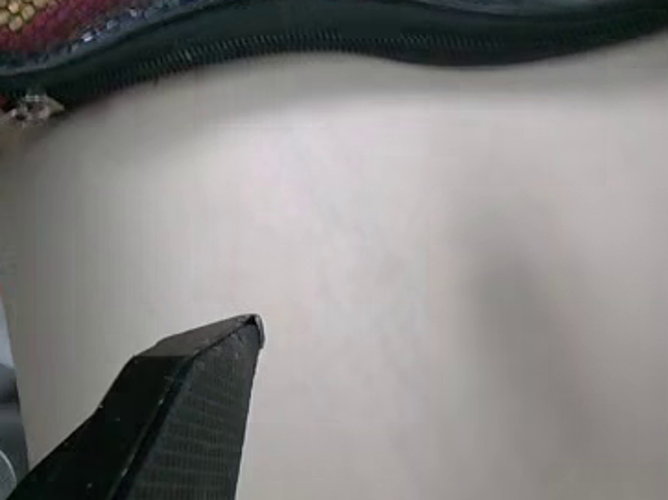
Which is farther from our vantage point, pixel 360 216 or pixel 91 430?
pixel 360 216

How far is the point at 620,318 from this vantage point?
156mm

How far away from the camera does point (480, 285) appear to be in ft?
0.553

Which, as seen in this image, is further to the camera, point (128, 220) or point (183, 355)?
point (128, 220)

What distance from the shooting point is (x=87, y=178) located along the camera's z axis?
20.3cm

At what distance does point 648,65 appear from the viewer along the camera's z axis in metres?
0.173

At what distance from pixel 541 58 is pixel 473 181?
3.8 cm

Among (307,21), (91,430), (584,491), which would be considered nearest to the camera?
(91,430)

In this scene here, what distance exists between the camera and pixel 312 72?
19.4cm

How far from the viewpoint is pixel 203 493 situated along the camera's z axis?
0.263 feet

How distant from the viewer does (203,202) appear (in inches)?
7.65

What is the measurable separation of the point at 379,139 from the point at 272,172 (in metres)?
0.029

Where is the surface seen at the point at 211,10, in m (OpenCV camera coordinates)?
(-0.031, -0.061, 0.191)

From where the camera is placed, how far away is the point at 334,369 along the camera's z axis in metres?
0.172

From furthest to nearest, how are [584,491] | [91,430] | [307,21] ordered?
[307,21], [584,491], [91,430]

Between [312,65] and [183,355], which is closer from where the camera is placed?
[183,355]

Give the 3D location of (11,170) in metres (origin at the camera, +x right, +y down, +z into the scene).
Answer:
(-0.090, -0.022, 0.218)

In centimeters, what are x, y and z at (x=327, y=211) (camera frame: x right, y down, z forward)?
(-0.1, -1.0, 18.4)

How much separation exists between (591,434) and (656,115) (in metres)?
0.078

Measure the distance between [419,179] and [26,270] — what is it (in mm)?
113

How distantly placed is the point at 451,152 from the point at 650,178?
0.048m

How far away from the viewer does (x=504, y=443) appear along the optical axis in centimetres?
15.5
